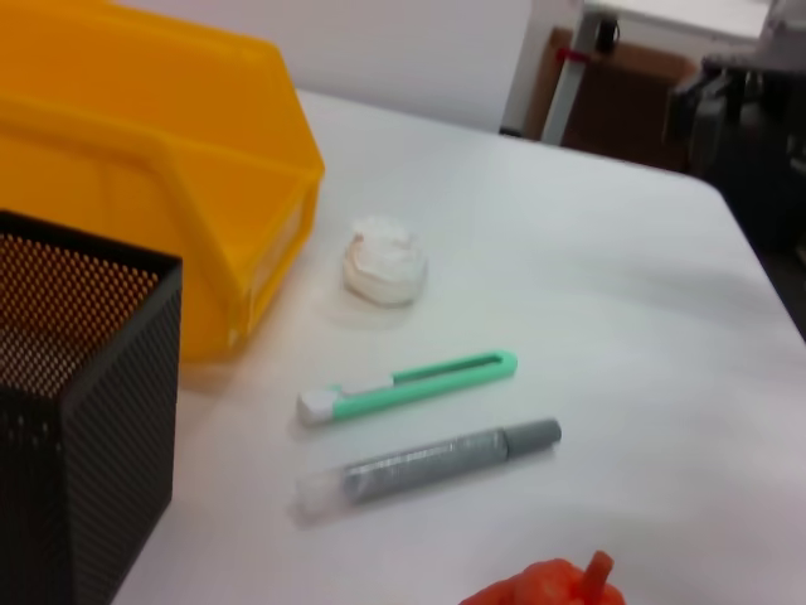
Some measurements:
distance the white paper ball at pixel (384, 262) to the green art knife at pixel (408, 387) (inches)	4
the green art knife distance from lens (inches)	15
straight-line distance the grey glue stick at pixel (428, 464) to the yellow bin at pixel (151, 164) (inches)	7
